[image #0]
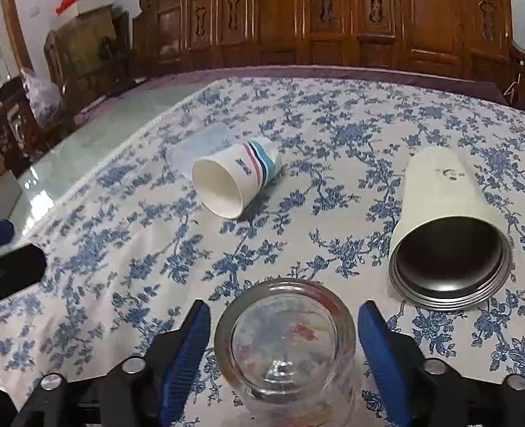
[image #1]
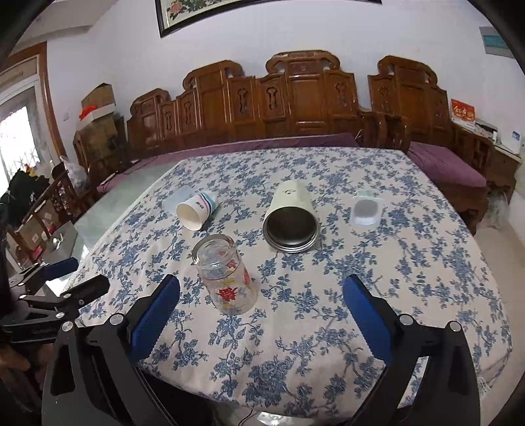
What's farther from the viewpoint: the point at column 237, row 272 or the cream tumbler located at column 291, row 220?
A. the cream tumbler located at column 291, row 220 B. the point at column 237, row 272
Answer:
A
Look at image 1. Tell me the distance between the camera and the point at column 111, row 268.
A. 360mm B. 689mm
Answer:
A
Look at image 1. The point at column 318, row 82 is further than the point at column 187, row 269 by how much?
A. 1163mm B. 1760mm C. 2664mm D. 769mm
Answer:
D
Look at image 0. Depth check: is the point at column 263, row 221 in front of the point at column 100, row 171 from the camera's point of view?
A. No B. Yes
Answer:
B
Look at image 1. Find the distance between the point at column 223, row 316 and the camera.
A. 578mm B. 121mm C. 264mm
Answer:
C
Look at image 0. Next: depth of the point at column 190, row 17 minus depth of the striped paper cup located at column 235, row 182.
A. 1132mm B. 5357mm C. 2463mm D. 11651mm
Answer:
A
